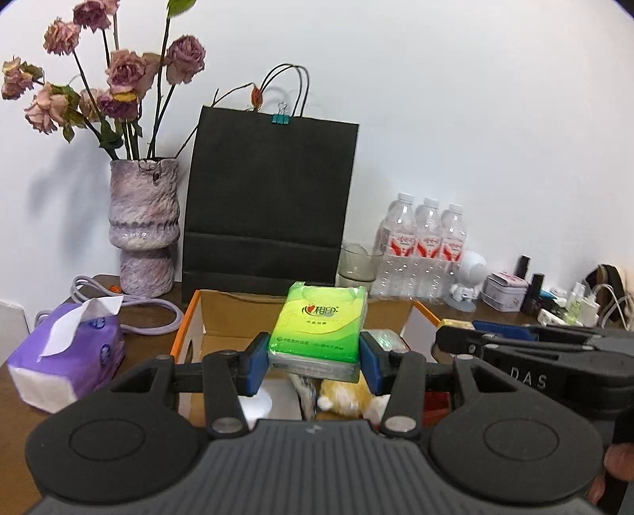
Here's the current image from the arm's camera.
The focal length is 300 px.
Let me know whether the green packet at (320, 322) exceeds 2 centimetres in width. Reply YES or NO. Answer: YES
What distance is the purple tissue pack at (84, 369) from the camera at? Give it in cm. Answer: Approximately 20.3 centimetres.
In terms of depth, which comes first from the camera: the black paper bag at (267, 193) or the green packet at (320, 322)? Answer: Should be the green packet.
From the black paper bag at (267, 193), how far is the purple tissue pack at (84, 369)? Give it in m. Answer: Around 0.346 metres.
